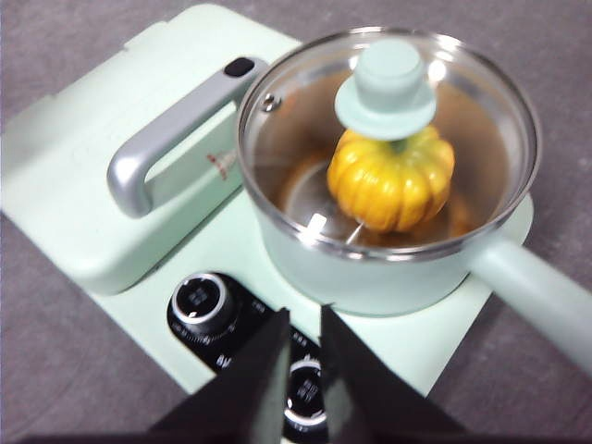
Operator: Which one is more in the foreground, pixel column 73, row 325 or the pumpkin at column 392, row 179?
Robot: the pumpkin at column 392, row 179
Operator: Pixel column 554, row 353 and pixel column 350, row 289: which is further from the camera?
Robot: pixel column 554, row 353
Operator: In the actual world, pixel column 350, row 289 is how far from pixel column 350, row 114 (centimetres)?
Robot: 9.3 cm
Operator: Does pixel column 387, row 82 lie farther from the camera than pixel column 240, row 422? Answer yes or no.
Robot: yes
